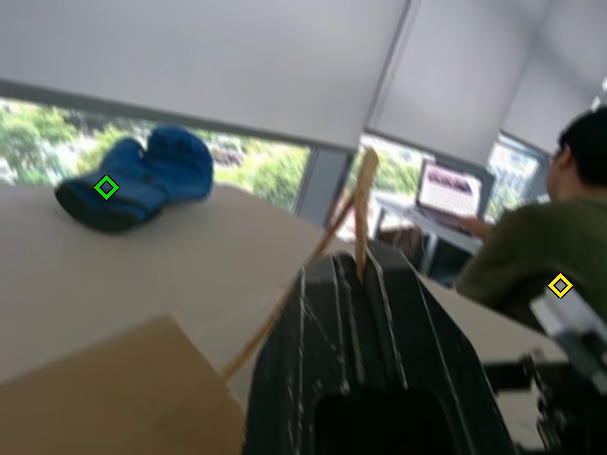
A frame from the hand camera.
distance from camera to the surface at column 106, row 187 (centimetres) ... 52
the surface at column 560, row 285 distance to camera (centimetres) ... 24
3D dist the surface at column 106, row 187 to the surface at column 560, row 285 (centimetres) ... 49
